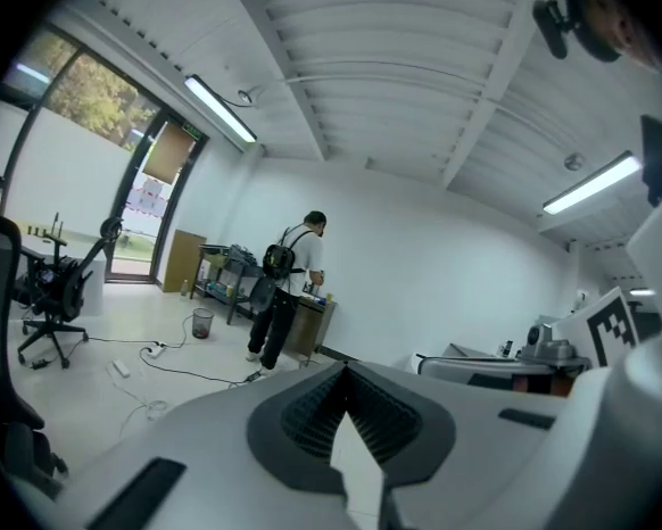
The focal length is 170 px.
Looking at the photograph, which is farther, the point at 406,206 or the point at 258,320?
the point at 406,206

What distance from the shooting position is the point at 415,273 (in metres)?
1.986

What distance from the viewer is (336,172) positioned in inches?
95.37

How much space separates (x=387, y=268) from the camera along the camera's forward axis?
2.082 meters

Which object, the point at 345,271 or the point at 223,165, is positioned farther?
the point at 223,165

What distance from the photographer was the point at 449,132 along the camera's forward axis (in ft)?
4.363

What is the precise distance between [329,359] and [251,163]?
3.397 m

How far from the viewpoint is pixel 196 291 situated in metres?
2.494

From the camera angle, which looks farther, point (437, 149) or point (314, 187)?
point (314, 187)

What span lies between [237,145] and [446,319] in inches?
164.95

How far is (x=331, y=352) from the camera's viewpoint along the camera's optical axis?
2.132 metres

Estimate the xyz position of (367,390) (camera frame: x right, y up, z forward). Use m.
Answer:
(0.019, -0.068, 0.079)

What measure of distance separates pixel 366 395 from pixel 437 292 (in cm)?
223.7

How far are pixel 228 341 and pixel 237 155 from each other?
3.039 meters

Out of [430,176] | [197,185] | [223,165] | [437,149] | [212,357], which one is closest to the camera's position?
[212,357]

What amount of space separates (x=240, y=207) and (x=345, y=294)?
2.329 m

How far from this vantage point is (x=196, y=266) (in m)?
2.474

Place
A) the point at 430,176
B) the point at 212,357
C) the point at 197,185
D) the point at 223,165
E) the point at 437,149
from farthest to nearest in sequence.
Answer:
the point at 223,165
the point at 197,185
the point at 430,176
the point at 437,149
the point at 212,357

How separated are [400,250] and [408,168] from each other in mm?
1207

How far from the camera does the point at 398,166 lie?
7.191 feet

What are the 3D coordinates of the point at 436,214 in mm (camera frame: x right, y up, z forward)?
(1361, 681, 1996)

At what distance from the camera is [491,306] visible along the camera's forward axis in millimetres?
1667

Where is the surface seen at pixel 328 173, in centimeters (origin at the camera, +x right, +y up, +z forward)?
(-5.4, 138.0, 245.3)
